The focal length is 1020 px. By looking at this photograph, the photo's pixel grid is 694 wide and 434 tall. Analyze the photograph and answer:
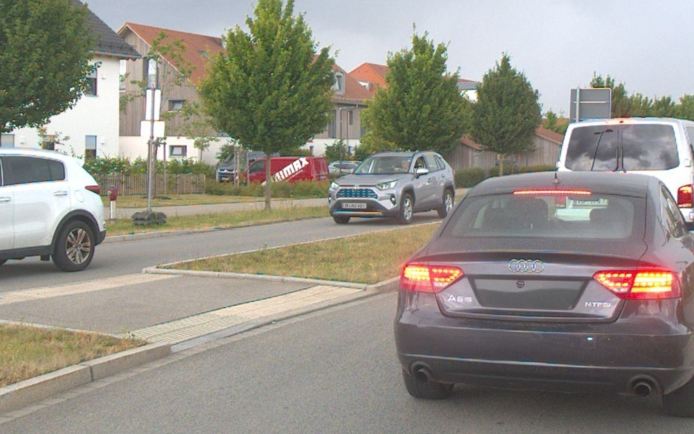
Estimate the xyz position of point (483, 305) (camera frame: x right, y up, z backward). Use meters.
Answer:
(0.75, -0.46, -5.67)

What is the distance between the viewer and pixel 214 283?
12408 millimetres

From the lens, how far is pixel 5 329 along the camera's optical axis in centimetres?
875

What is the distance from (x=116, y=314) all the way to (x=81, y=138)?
37.5 metres

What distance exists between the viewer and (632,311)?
5.34 metres

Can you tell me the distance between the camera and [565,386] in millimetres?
5435

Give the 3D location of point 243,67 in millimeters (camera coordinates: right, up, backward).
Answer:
(-3327, 4595, -32691)

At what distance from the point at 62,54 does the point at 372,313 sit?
14.4 m

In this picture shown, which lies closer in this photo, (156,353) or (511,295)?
(511,295)

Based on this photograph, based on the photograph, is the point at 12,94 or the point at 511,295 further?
the point at 12,94

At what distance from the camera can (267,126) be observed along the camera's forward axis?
106 feet

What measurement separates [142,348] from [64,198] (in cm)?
637

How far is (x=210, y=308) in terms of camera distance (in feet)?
34.4

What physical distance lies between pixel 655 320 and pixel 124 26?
65.5 m

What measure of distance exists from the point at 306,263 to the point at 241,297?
9.96 ft

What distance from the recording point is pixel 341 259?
49.0ft

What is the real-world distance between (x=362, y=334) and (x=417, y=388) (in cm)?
301

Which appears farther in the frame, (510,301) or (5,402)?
(5,402)

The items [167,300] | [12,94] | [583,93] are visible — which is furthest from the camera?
[583,93]

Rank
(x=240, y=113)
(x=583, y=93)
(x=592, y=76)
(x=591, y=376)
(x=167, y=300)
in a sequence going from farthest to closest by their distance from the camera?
(x=592, y=76), (x=583, y=93), (x=240, y=113), (x=167, y=300), (x=591, y=376)

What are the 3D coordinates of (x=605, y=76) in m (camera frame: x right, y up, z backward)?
(19.13, 9.88, -75.54)

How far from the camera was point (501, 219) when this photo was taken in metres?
5.93

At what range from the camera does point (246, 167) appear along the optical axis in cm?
4991
